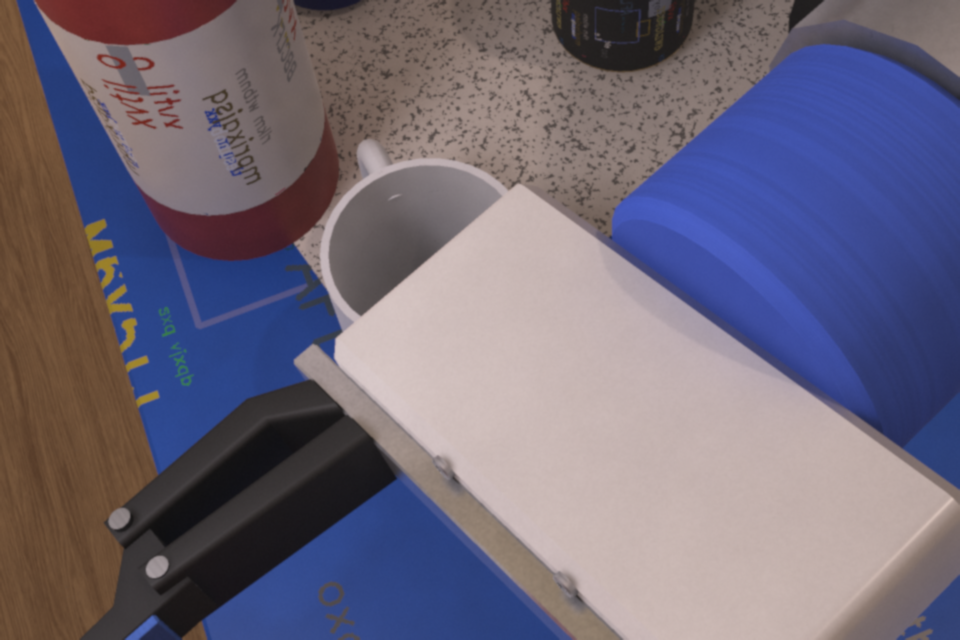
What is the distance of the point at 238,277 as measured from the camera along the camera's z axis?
615 mm

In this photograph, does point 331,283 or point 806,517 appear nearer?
point 806,517

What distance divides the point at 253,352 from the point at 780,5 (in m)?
0.293

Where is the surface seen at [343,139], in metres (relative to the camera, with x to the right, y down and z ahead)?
(-0.062, -0.082, 0.642)

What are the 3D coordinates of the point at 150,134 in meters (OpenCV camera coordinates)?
(-0.124, -0.070, 0.530)

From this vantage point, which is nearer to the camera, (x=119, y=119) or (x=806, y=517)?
(x=806, y=517)

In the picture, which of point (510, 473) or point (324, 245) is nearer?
point (510, 473)

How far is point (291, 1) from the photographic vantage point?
1.754ft

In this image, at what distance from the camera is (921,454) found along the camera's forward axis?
558 mm

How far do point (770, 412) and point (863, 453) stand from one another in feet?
0.057

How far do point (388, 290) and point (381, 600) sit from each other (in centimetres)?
12.6

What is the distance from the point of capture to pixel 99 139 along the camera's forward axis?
0.652 meters

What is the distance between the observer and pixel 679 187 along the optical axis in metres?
0.251

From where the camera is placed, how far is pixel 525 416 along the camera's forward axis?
0.837 ft

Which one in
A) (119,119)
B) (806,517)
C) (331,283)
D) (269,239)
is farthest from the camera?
(269,239)

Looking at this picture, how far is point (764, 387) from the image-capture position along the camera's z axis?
0.804 ft

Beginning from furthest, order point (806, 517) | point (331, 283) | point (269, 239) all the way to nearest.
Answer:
point (269, 239)
point (331, 283)
point (806, 517)

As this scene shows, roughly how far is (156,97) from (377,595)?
0.679ft

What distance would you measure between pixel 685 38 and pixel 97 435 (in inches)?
43.76

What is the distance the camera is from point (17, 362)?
1637 millimetres

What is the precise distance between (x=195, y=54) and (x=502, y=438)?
282mm

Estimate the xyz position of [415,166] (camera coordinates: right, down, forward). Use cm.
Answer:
(-2.3, -5.6, 51.2)

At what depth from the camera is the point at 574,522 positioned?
24.0 centimetres
